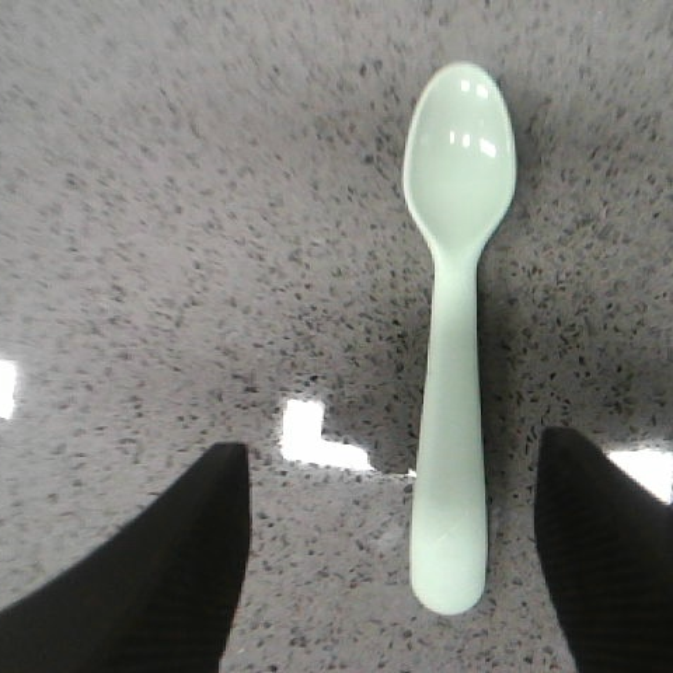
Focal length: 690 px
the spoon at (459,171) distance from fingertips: 4 inches
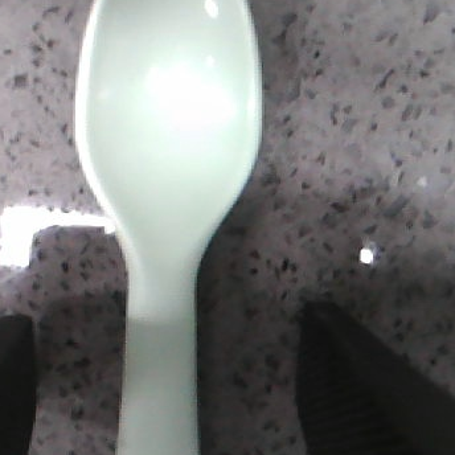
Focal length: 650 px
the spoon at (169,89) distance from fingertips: 2 inches
